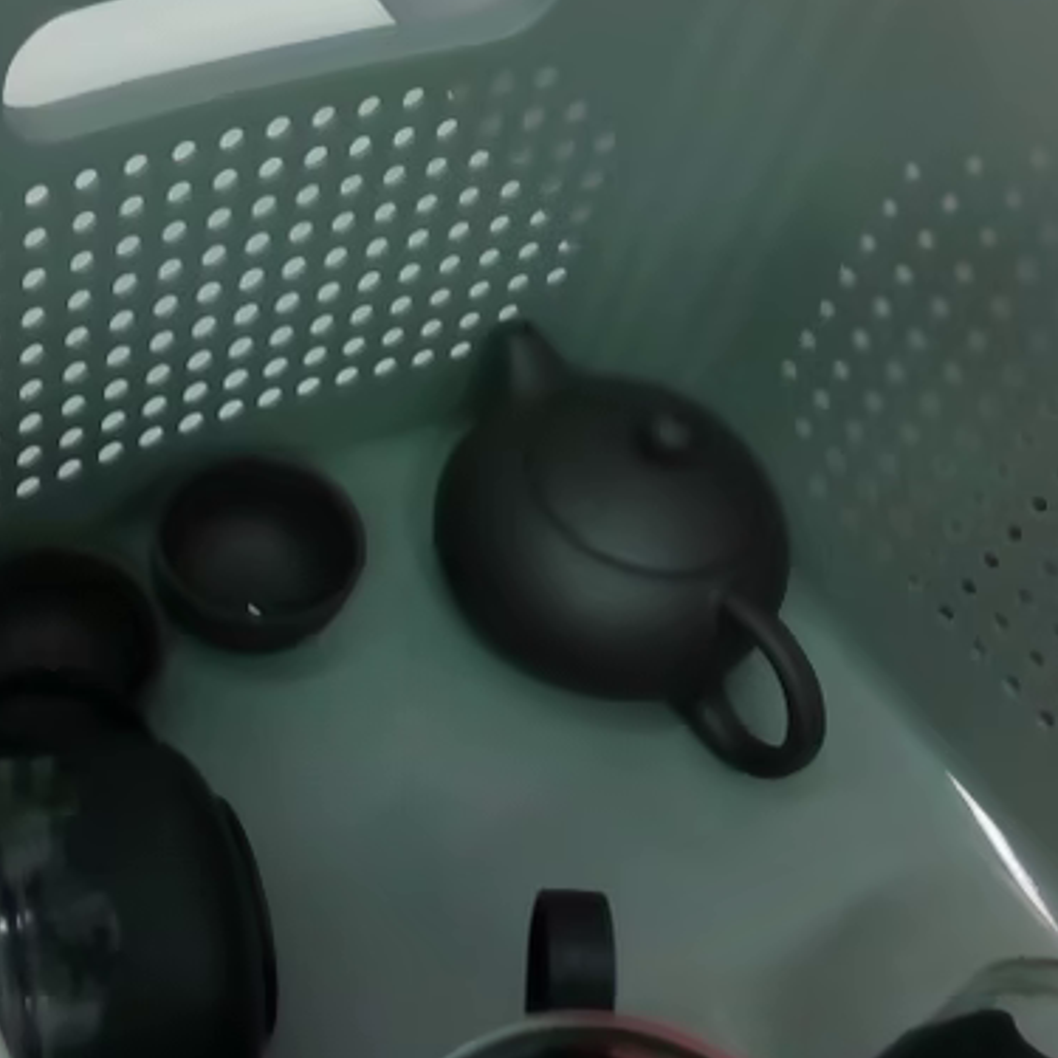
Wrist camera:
I'm wondering how far the small dark teacup near (x=260, y=554) is from the black teapot near (x=613, y=540). Give it in centimetres. Roughly is fine. Number only.

8

Jaw opening for the small dark teacup near (x=260, y=554) (centimetres)? Roughly is fine. Number only.

5

